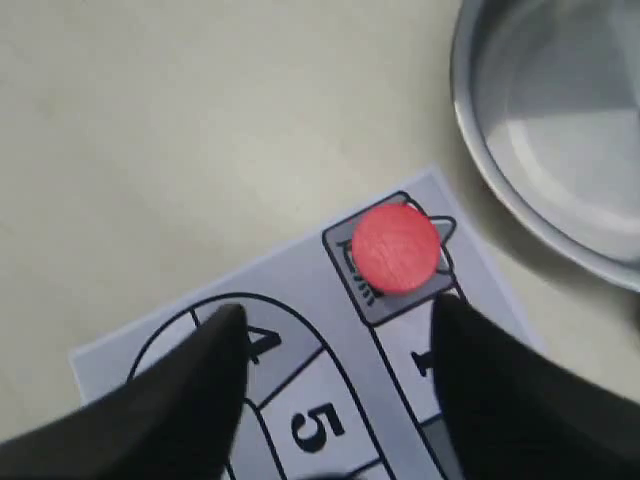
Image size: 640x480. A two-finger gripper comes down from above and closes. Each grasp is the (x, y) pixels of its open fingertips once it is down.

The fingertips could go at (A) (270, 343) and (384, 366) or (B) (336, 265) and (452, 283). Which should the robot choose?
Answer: B

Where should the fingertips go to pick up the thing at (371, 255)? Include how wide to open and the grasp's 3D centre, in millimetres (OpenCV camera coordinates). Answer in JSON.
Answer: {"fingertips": [[334, 254], [458, 259]], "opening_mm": 54, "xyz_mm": [33, 16, 216]}

